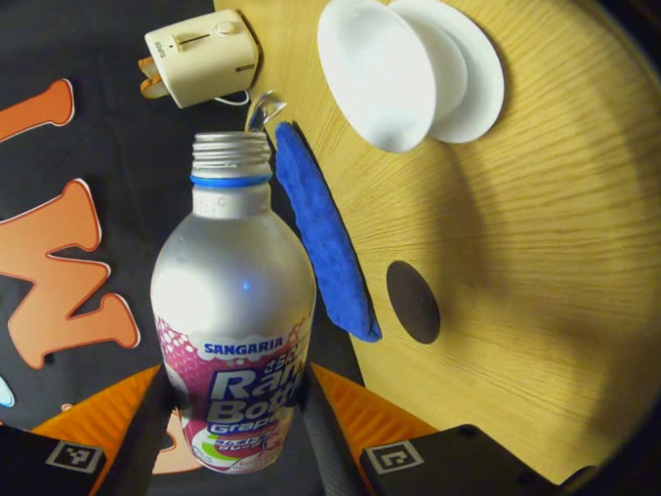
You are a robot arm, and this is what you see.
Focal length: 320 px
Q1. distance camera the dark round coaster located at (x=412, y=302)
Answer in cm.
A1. 29.9 cm

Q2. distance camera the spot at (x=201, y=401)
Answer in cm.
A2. 9.4 cm

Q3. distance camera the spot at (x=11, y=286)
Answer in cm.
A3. 37.3 cm

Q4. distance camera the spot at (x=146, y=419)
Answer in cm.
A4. 7.9 cm

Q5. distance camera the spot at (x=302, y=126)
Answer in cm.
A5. 40.2 cm

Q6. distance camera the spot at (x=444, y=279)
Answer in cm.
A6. 23.4 cm

